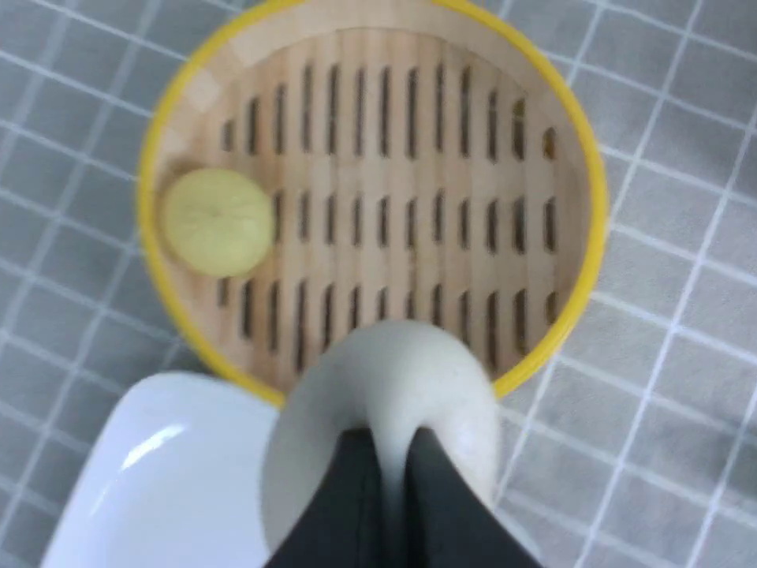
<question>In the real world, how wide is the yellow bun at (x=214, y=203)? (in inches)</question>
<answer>roughly 2.2 in</answer>
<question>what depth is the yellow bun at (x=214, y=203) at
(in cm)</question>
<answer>roughly 35.4 cm</answer>
